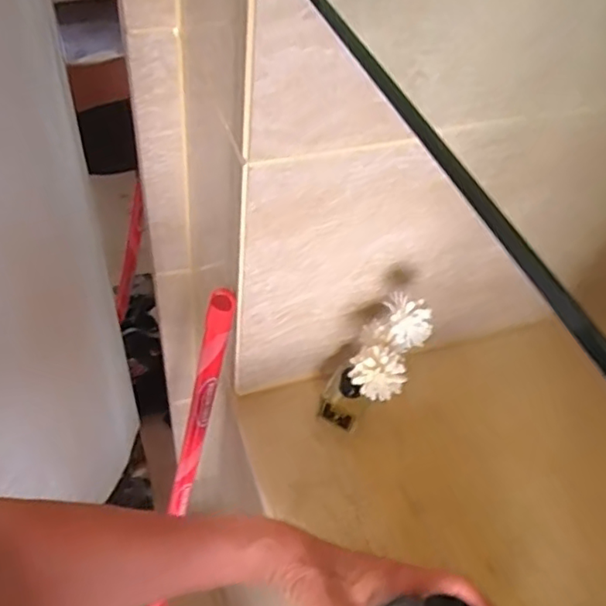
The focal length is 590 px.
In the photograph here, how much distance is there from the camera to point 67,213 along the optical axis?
0.49 m

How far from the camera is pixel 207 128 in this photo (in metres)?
0.53

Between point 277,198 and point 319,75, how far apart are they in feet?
0.29

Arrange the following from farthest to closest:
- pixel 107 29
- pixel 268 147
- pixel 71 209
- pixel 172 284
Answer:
pixel 107 29 → pixel 172 284 → pixel 71 209 → pixel 268 147

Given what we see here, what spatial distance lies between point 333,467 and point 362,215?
0.23 metres

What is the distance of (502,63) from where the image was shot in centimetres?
36.2

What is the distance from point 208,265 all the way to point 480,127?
365 mm

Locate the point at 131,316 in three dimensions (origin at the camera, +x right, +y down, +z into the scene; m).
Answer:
(-0.420, 0.032, 1.421)

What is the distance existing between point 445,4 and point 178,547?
0.36m

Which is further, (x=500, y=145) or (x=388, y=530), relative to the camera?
(x=388, y=530)

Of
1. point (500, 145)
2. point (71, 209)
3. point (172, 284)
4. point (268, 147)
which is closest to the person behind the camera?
point (268, 147)

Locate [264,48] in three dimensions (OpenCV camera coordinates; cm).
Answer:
(-2.0, -13.2, 30.2)

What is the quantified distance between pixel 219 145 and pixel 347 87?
24.8 cm

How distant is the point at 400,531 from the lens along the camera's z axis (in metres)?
0.51

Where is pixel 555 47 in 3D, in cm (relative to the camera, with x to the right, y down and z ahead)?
(15.2, -15.4, 36.7)

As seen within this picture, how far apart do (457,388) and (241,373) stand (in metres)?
0.20

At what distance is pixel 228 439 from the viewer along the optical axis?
3.067 ft

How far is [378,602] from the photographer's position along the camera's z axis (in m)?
0.39

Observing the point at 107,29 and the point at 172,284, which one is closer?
the point at 172,284

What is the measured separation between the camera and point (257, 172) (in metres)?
0.37

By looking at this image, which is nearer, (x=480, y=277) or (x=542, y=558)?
(x=542, y=558)

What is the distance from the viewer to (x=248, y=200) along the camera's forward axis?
1.258ft

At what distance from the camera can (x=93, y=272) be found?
585 millimetres
